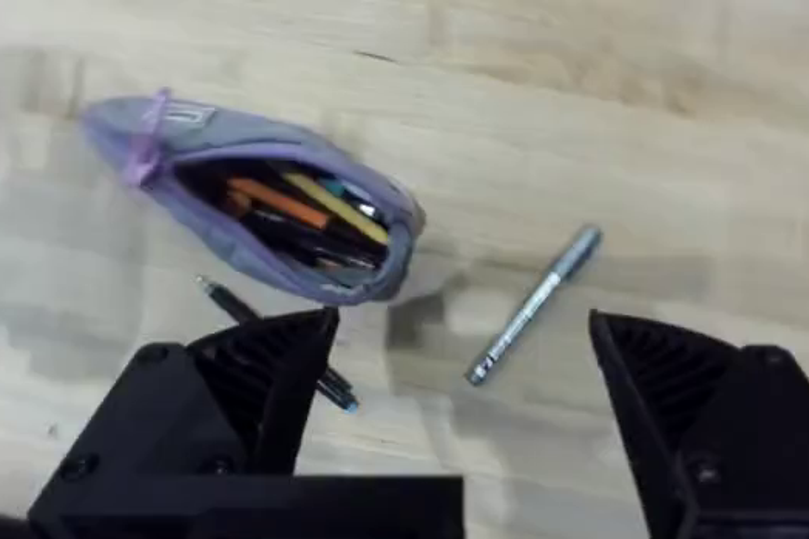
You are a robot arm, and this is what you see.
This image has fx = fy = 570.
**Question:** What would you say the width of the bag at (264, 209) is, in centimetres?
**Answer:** 8.6 centimetres

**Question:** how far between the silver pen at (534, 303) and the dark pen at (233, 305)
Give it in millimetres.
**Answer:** 215 millimetres

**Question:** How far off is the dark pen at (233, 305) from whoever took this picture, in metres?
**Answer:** 0.405 metres

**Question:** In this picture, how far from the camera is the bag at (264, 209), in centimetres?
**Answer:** 37.8 centimetres

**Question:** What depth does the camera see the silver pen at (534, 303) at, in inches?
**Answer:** 15.6 inches

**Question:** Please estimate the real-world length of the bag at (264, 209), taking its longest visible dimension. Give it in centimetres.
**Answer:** 22.4 centimetres

